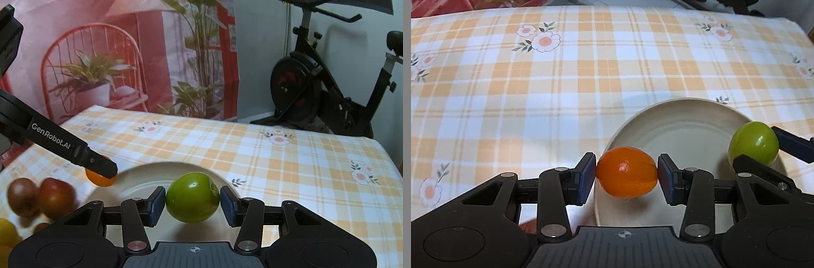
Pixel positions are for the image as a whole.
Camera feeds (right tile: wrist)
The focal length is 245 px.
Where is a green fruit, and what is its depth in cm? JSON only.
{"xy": [754, 144], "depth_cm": 17.2}
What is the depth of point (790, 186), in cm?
13.2
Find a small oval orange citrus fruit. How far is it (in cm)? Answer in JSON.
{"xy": [627, 176], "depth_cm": 14.6}
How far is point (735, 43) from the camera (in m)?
0.353
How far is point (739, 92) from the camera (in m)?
0.294
